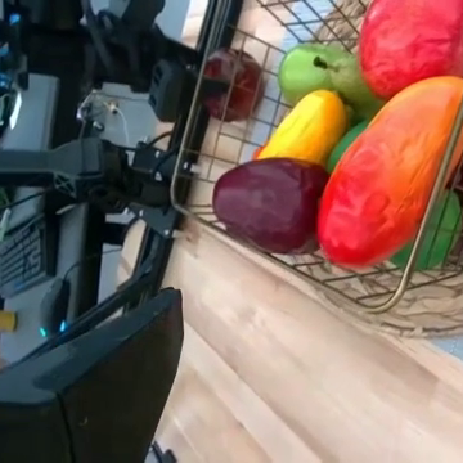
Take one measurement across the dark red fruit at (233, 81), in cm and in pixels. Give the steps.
Physical size ≈ 8.6 cm
Edges: (233, 49), (233, 120)
Size in pixels = 120 - 49 = 71 px
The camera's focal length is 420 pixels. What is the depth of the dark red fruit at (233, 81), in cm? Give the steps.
Distance from the camera = focal length × physical size / size in pixels = 420 × 8.6 / 71 = 50.9 cm
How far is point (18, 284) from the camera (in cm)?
101.4
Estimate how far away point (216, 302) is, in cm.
57.0
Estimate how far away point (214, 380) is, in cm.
55.2
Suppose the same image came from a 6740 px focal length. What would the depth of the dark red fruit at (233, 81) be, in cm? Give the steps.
Distance from the camera = focal length × physical size / size in pixels = 6740 × 8.6 / 71 = 816.4 cm
